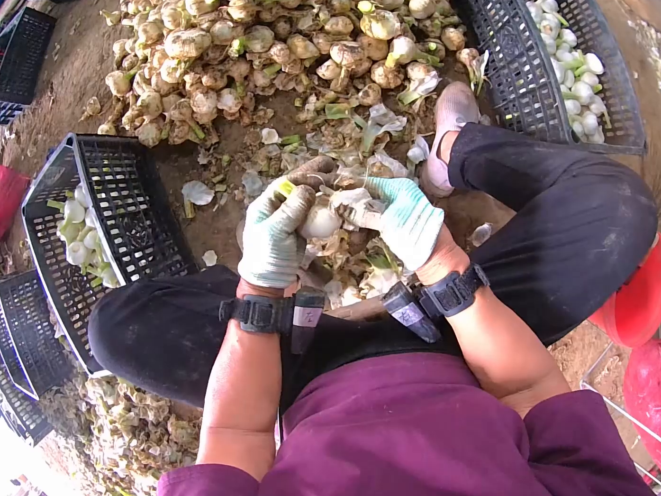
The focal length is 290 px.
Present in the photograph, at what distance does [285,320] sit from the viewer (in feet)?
0.972

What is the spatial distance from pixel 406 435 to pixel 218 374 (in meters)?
0.198

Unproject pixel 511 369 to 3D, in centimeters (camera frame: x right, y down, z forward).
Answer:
(17.2, 11.1, 21.9)

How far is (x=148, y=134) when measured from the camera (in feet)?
1.602

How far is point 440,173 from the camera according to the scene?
0.485 metres

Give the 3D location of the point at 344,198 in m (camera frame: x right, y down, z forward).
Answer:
(0.012, -0.045, 0.263)

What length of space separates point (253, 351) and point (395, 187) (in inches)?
8.26

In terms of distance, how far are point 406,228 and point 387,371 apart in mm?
137

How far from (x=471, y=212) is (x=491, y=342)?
405 mm

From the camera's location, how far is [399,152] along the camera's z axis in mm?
549

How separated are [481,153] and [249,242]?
0.360m

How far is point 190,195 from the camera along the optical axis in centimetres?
58.1

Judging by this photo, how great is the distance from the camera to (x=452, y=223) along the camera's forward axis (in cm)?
58.0

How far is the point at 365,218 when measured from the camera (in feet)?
0.875

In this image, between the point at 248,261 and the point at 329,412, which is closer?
the point at 329,412

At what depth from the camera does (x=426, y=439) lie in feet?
0.550

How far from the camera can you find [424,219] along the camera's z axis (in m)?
0.248

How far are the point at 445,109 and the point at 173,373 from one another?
60.1 cm

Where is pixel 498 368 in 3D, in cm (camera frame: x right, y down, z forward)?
(15.9, 11.0, 22.5)
